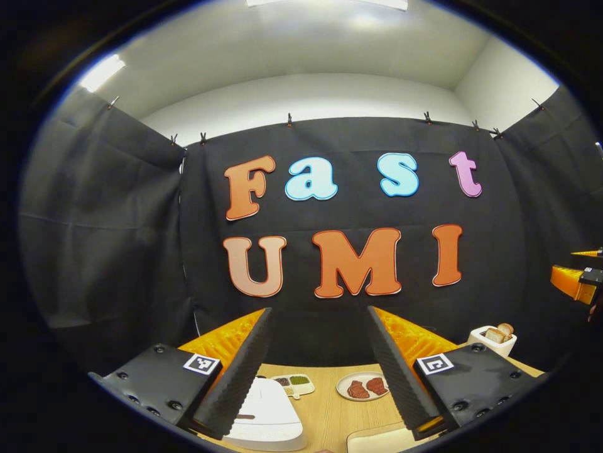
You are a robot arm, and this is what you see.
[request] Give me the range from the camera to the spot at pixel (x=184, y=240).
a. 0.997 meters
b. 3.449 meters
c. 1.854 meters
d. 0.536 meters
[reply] a
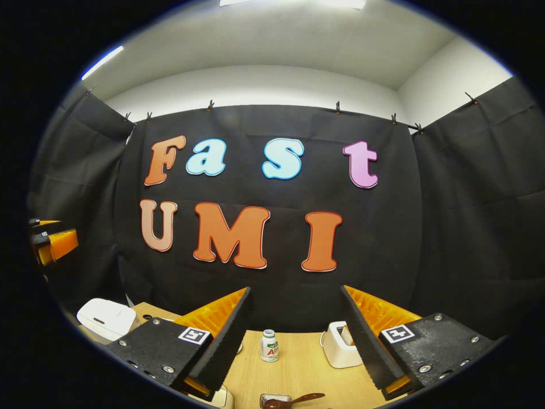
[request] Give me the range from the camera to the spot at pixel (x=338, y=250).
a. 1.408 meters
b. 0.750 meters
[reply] b
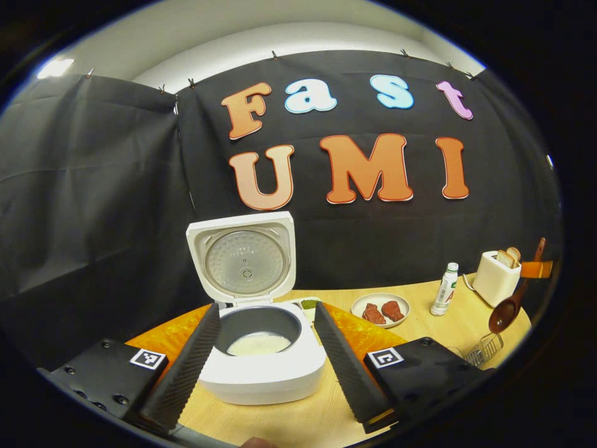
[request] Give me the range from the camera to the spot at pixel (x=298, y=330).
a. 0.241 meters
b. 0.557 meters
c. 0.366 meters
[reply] c
